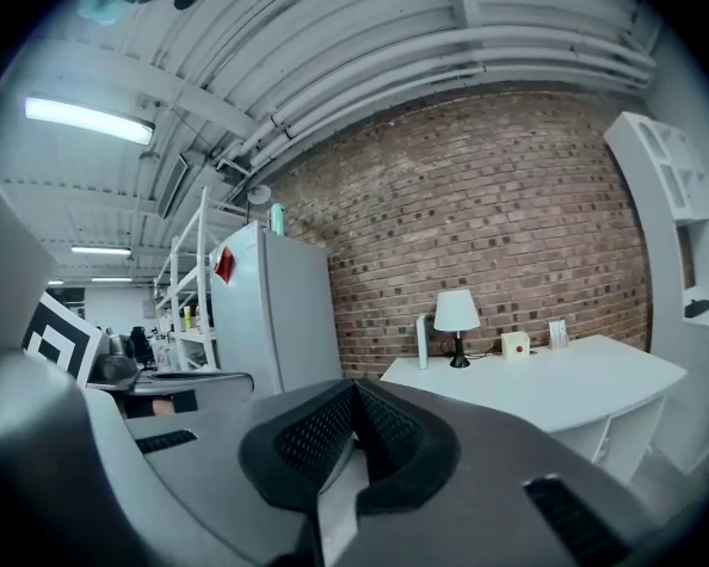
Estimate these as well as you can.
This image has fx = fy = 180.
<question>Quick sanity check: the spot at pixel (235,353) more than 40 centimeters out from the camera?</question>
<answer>Yes</answer>
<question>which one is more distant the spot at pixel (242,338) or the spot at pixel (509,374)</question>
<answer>spot at pixel (242,338)</answer>
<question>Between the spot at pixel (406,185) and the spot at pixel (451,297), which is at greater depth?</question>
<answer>spot at pixel (406,185)</answer>
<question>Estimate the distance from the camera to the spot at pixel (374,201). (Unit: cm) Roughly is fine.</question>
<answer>104</answer>
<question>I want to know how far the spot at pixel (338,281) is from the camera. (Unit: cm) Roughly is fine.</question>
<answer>115</answer>
